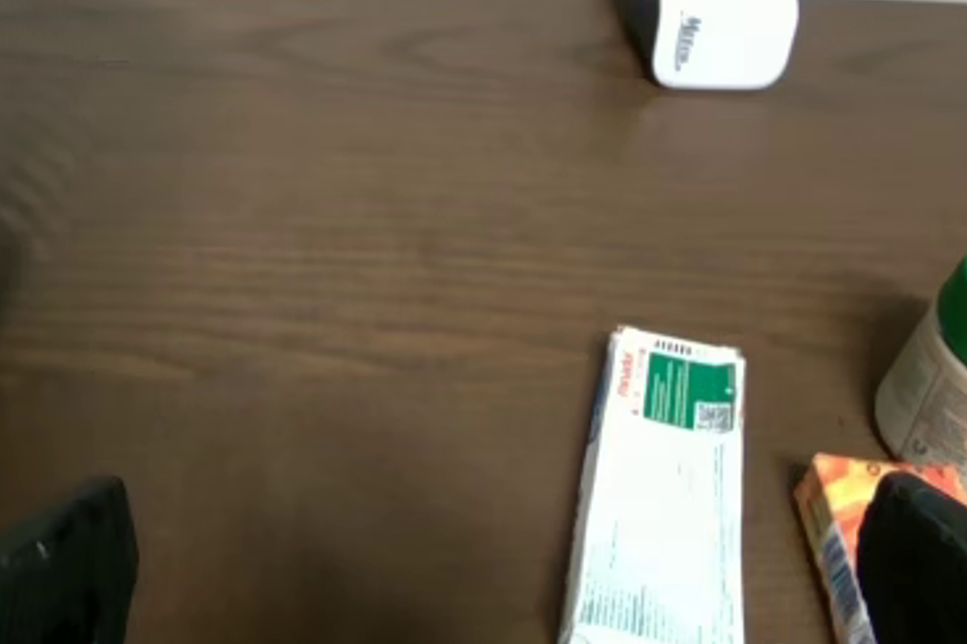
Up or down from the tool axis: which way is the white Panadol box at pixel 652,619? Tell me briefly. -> It's down.
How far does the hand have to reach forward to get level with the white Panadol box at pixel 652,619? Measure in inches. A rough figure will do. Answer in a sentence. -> The approach depth from the fingertips to the white Panadol box at pixel 652,619 is about 4in.
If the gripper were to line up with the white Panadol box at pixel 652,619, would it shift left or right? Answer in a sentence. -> To reach the white Panadol box at pixel 652,619, the hand has to go right.
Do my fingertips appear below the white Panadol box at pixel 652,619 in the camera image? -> No.
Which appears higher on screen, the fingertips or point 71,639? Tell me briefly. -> The fingertips are higher in the frame.
